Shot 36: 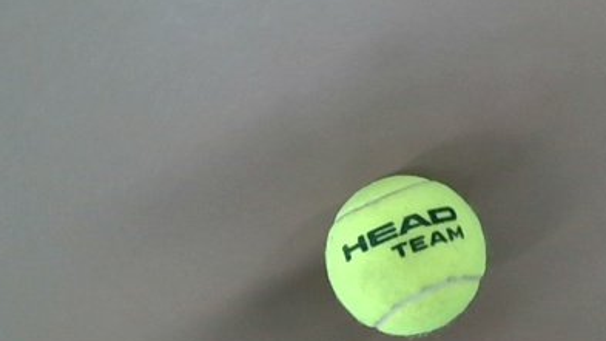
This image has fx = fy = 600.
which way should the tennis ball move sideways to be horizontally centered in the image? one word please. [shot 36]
left
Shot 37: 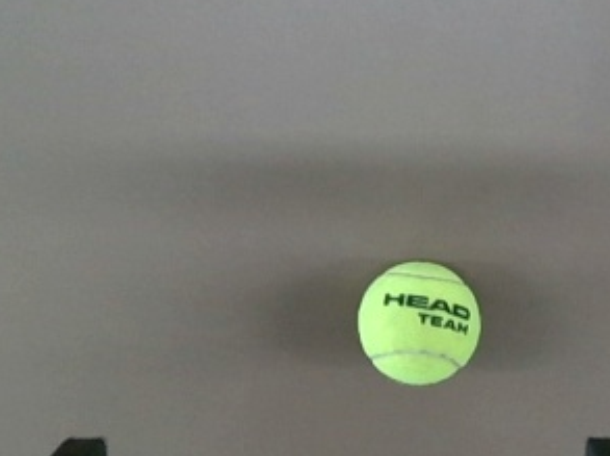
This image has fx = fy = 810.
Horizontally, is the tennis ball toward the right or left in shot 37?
right
